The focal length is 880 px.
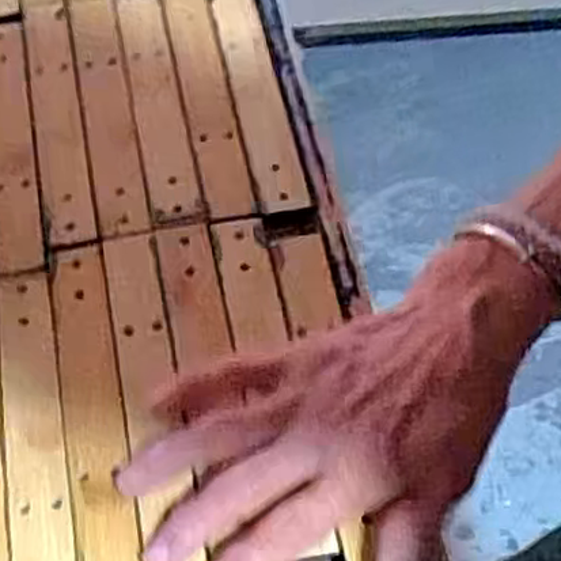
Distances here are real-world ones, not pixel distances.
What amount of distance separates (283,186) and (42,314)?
0.15 metres

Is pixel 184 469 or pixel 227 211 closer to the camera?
pixel 184 469

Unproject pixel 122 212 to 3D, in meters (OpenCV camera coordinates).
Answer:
(-0.086, -0.037, 0.475)

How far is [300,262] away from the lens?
1.508 ft

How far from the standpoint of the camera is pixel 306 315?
0.44 m

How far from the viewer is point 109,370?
422 millimetres

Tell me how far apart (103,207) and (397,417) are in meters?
0.20

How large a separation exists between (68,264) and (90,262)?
1.2 cm

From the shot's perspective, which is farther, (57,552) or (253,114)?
(253,114)

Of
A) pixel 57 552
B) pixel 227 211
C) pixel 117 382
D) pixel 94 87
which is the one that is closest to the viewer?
pixel 57 552

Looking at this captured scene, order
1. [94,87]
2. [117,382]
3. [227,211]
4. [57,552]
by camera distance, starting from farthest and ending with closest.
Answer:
[94,87] → [227,211] → [117,382] → [57,552]

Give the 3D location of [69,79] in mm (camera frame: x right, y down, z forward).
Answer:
(-127, -121, 527)

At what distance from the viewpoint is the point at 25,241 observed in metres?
0.46

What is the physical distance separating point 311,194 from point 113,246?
0.11 m

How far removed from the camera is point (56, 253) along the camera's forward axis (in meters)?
0.46

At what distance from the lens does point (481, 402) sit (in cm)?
39.4

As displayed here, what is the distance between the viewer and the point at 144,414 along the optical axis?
0.41 meters

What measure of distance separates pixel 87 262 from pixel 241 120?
130 millimetres

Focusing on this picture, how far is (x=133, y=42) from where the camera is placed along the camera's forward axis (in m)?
0.54

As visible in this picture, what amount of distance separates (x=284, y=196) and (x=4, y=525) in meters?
0.22

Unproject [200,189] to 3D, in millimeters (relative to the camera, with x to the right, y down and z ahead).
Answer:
(-44, -50, 483)

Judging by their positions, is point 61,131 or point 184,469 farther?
point 61,131

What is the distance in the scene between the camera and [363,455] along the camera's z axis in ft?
1.24
